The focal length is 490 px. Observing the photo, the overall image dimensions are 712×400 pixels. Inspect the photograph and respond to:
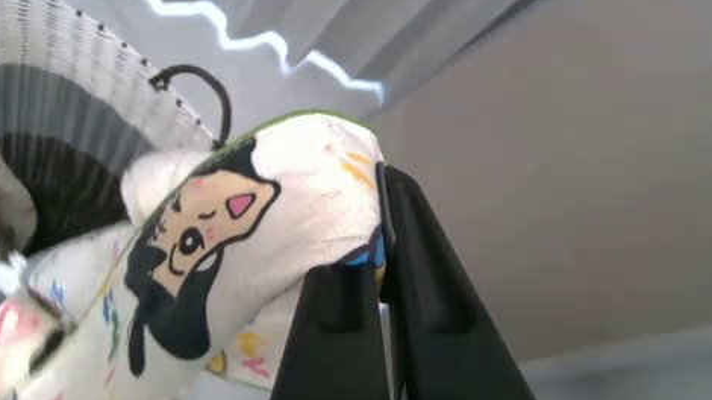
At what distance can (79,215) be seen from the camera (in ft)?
2.87

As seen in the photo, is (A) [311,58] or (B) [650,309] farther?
(A) [311,58]

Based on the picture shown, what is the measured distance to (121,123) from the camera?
0.78 metres

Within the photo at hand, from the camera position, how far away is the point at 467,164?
121.3cm

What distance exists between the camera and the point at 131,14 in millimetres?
1218

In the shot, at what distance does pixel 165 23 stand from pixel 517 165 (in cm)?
96.8

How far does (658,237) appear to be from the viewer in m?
0.89

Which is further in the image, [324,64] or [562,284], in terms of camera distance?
[324,64]

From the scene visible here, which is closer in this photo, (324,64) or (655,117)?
(655,117)

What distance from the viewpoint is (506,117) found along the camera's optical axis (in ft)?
3.81

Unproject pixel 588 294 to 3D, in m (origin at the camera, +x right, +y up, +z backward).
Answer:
(0.440, -0.180, -0.947)

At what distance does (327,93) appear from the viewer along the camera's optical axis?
5.093 feet

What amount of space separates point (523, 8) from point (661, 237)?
0.65 meters

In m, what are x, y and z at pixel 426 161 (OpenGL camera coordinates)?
(0.186, 0.103, -1.317)

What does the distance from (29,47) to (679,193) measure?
42.82 inches

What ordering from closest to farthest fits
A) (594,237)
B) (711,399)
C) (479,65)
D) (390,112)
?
(711,399)
(594,237)
(479,65)
(390,112)

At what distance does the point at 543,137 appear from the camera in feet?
3.55

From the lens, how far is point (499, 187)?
3.722 ft

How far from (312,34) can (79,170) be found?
0.77 m

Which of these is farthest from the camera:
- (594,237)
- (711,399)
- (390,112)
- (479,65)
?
(390,112)

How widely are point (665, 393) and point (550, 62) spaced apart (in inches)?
27.11

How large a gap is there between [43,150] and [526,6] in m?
1.11

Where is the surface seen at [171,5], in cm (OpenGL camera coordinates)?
(-49.8, 52.6, -128.1)
